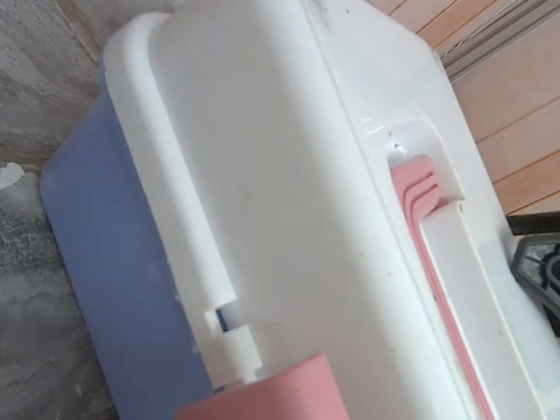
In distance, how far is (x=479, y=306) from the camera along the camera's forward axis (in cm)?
15.8

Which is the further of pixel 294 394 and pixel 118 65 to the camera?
pixel 118 65

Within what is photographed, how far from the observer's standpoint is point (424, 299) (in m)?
0.12

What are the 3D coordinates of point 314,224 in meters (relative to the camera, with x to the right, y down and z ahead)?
(0.009, 0.004, 0.121)

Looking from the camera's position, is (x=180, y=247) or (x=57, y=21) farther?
(x=57, y=21)

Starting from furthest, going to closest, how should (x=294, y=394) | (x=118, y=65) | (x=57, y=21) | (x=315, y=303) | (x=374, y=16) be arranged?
(x=57, y=21)
(x=374, y=16)
(x=118, y=65)
(x=315, y=303)
(x=294, y=394)

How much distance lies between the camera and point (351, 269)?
11.6 cm

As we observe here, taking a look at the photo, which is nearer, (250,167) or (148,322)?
(250,167)

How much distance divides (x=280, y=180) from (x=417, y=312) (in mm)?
47

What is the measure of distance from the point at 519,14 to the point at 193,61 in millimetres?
769

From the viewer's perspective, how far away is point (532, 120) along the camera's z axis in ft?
2.40

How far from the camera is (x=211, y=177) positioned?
13.9cm

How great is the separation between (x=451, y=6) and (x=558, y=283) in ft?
2.13

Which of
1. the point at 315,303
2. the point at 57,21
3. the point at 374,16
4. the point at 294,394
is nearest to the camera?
the point at 294,394

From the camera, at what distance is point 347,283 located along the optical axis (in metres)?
0.12

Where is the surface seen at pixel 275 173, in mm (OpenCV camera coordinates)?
(-1, -8, 127)

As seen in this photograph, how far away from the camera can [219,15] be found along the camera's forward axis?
136 mm

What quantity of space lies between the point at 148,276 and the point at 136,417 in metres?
0.05

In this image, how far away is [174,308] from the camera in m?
0.15

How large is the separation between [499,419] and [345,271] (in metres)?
0.09

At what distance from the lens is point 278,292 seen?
0.13 meters

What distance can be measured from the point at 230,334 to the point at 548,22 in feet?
2.66

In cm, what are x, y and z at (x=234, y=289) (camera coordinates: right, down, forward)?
(-1.2, 2.2, 13.6)
